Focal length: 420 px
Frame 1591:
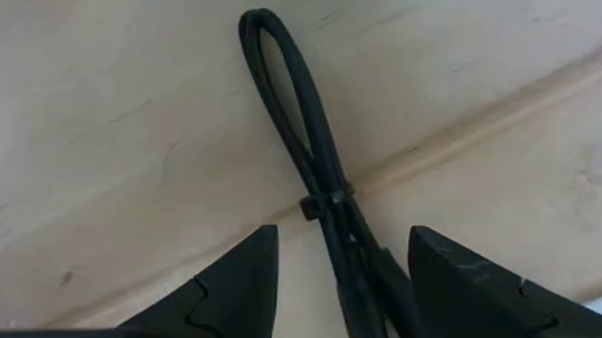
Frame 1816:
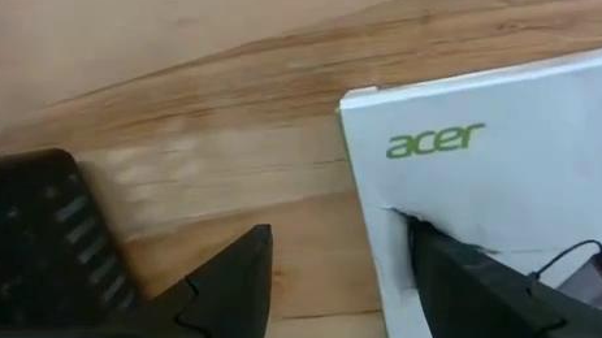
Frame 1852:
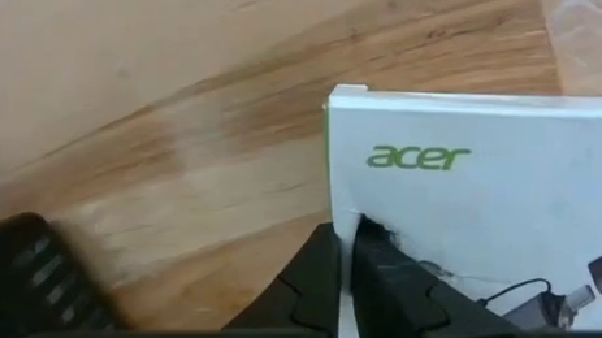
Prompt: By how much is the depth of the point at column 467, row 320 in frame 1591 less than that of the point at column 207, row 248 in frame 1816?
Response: 7 centimeters

